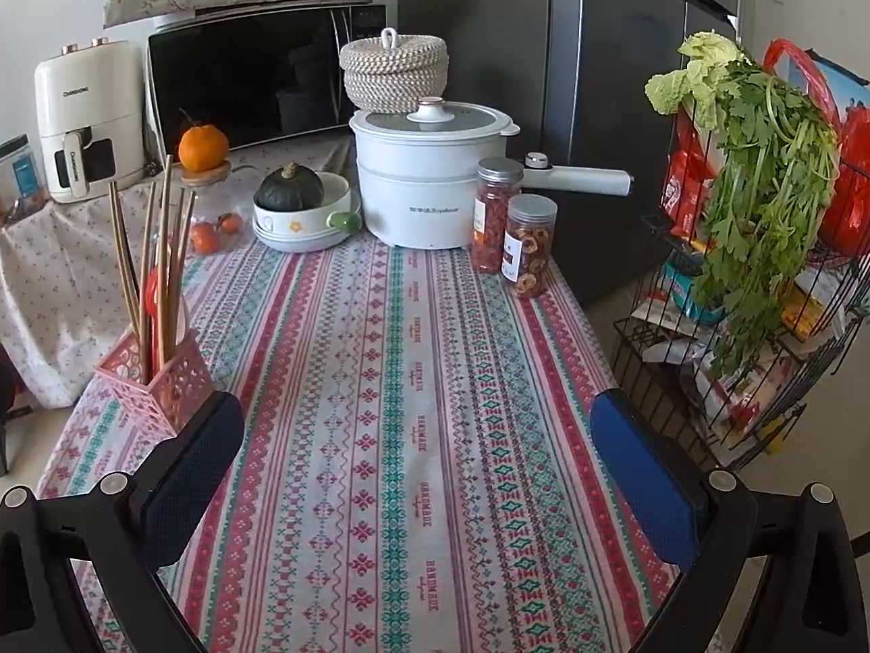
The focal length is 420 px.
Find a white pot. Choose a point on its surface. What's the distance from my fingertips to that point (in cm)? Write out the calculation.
Where the fingertips would meet: at (422, 389), depth ≈ 12.9 cm
White pot: at (418, 160), depth ≈ 51.0 cm
Ahead = object depth - fingertip depth = 51.0 - 12.9 = 38.1 cm
Right of the fingertips ≈ -0.2 cm
Down from the fingertips ≈ -18.0 cm
Total distance = √(ahead² + right² + down²) = √(38.1² + (-0.2)² + (-18.0)²) = 42.1 cm
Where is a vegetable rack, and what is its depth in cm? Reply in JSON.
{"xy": [725, 419], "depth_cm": 38.8}
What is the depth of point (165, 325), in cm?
27.2
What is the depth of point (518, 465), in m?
0.318
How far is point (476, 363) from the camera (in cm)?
42.3
